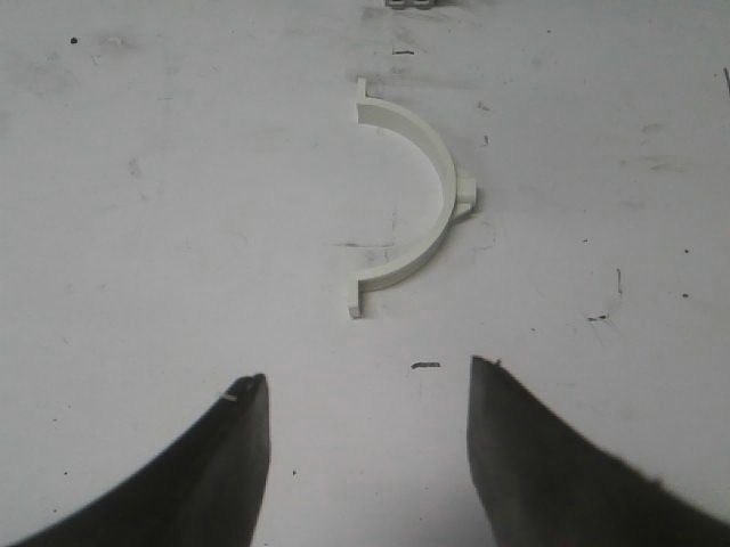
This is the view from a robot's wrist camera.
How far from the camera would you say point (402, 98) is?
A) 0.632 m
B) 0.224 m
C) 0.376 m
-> C
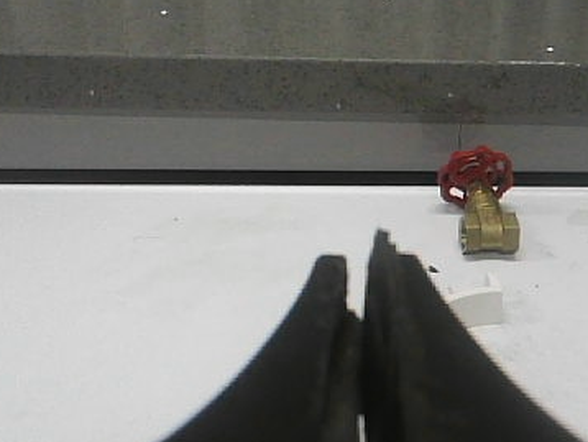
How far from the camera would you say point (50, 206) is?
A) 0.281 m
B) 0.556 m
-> B
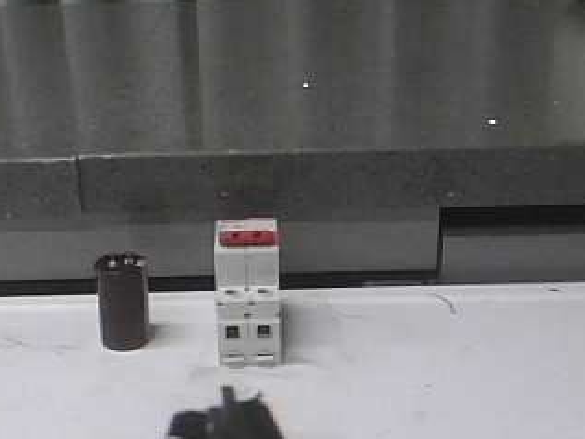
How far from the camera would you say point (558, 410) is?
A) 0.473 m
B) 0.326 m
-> A
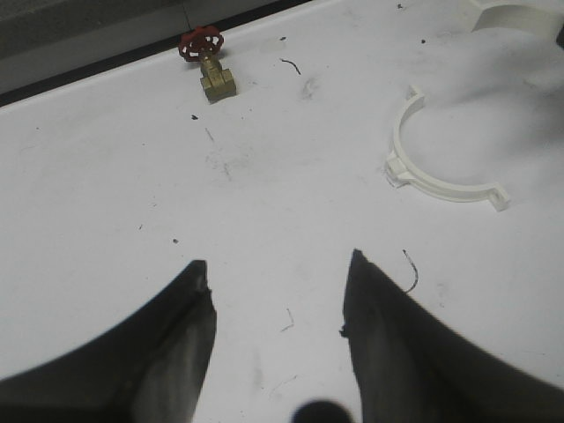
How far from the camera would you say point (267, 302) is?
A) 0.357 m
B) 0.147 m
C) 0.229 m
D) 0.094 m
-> A
